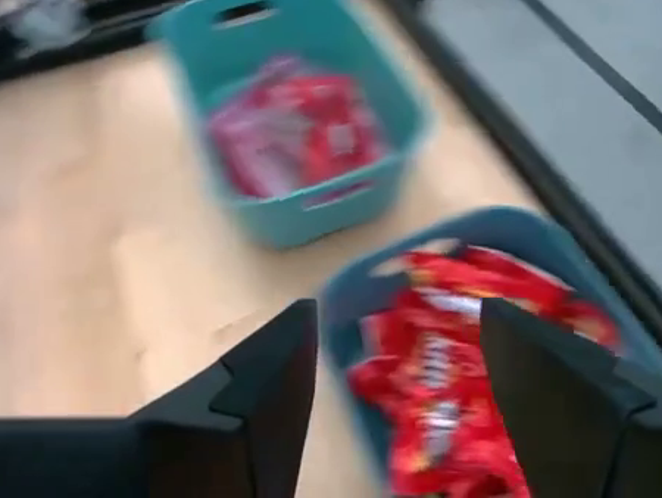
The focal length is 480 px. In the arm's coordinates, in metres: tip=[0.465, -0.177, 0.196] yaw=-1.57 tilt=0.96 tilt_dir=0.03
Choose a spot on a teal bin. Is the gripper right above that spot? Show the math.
Teal bin: pixel (280, 16)
Going straight down, the gripper lands at: (387, 445)
Offset right in the image ~ -0.078 m
Offset up in the image ~ 0.328 m
Image right, in the arm's axes = (cos(yaw), sin(yaw)) = (cos(-1.57), sin(-1.57)) = (0.001, -1.000)
Image up, in the arm's axes = (-sin(yaw), cos(yaw)) = (1.000, 0.001)
Move = offset right * image right + offset up * image up = -0.078 * (0.001, -1.000) + 0.328 * (1.000, 0.001) = (0.328, 0.078) m
Target = tip + move = (0.465, -0.177) + (0.328, 0.078) = (0.793, -0.099) m
Distance to move = sqrt(0.328**2 + 0.078**2) = 0.337 m
Lined up (within 0.02 m)? 0.337 >= 0.02, so no
